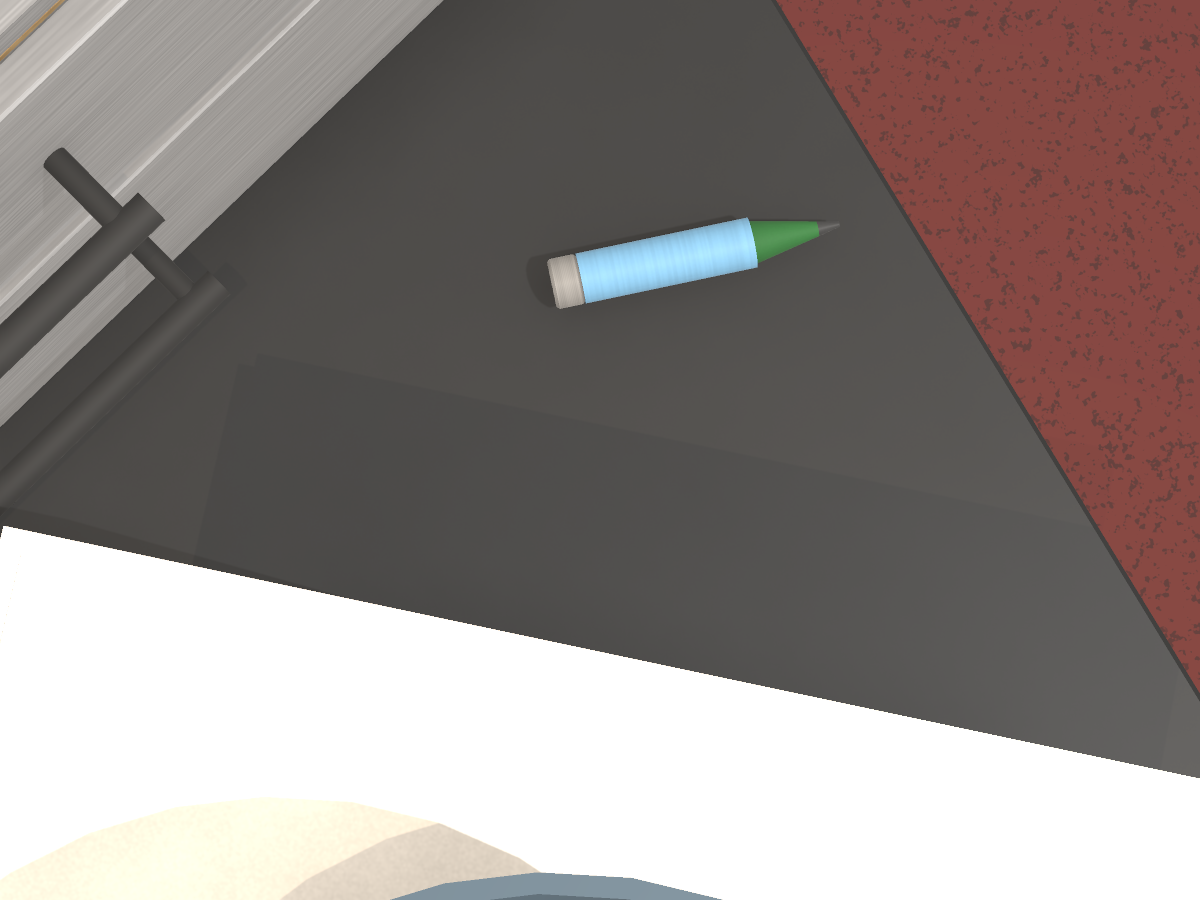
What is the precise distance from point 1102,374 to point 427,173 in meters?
0.756

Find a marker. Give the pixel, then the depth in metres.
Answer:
(675, 258), 0.860 metres

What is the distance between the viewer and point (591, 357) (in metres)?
0.874

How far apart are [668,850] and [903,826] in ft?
0.123

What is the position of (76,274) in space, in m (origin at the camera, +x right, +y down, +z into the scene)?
(-0.147, -0.049, 0.690)

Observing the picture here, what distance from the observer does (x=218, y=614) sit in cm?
39.4

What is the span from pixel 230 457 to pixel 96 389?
0.078 m

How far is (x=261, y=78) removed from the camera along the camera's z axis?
2.584ft

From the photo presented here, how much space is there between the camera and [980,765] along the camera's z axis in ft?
1.280

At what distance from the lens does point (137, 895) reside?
389mm

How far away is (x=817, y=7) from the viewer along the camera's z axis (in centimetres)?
156.5

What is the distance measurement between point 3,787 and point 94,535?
0.485m

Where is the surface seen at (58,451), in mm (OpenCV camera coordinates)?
(-178, 0, 804)

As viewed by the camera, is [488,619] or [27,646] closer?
[27,646]

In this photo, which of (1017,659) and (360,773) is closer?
(360,773)

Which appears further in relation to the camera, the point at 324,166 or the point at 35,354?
the point at 324,166

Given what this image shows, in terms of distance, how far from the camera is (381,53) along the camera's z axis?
869 mm

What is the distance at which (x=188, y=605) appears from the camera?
1.294 feet
